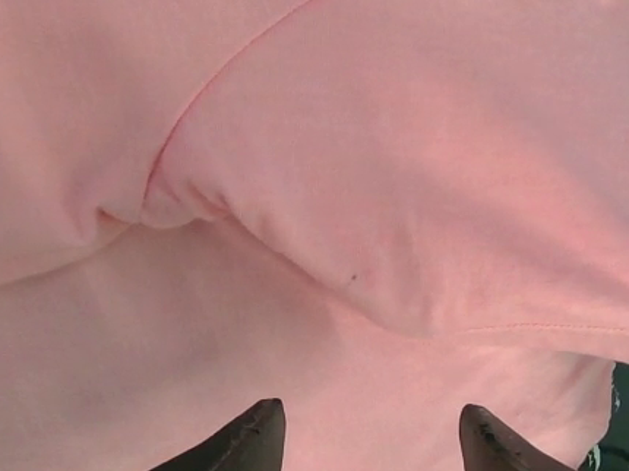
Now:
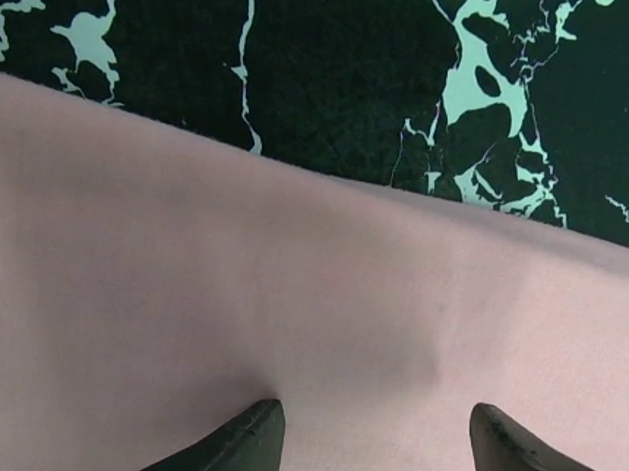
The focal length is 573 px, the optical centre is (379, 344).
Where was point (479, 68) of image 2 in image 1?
out of view
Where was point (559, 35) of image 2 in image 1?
out of view
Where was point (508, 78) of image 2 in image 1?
out of view
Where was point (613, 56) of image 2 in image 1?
out of view
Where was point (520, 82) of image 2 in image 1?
out of view
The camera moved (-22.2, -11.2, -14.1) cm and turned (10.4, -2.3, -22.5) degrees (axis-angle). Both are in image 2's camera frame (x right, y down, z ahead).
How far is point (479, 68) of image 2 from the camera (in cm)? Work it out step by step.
Match in image 1: out of view, so can't triangulate
Depth: about 14.6 cm
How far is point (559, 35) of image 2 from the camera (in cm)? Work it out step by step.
Match in image 1: out of view, so can't triangulate
Depth: about 15.4 cm
